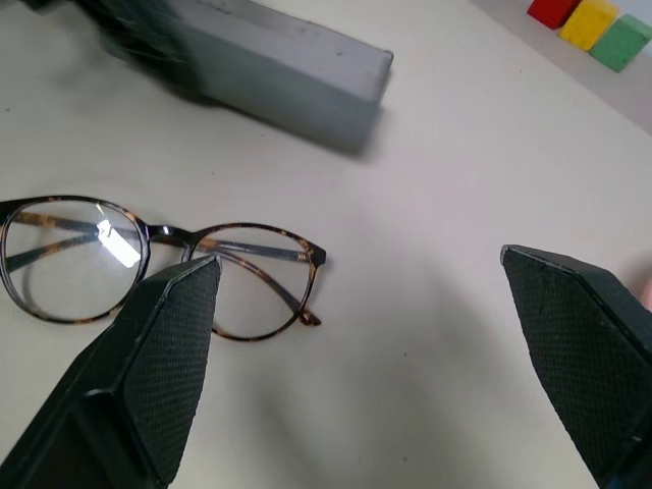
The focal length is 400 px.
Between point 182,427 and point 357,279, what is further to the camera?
point 357,279

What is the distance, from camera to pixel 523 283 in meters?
0.09

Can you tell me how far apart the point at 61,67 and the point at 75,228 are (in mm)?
109

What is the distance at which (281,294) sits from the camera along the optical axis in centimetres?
17.1

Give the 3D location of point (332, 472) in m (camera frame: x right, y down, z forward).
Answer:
(0.004, 0.077, 0.136)

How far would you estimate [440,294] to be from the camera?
18.5 cm

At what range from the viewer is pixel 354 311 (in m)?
0.17

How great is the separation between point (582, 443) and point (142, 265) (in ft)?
0.50

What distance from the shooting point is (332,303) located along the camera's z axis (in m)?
0.17

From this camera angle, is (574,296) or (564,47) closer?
(574,296)

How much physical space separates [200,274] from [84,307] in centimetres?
9.0

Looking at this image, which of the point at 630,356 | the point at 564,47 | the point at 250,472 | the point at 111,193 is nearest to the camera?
the point at 630,356

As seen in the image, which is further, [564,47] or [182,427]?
[564,47]

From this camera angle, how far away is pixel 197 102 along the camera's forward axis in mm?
226

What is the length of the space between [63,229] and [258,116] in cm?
11.8

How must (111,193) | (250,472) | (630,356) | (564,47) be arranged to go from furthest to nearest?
(564,47), (111,193), (250,472), (630,356)

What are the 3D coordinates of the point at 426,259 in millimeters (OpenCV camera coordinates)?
(51, 7, 198)

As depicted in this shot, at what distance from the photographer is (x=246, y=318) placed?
16.1cm

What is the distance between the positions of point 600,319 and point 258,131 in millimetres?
194

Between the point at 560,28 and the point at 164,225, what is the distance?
527mm

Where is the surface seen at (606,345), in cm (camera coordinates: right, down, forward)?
(4.6, 1.6, 6.5)

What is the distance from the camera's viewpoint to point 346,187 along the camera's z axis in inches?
8.53

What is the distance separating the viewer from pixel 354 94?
225mm
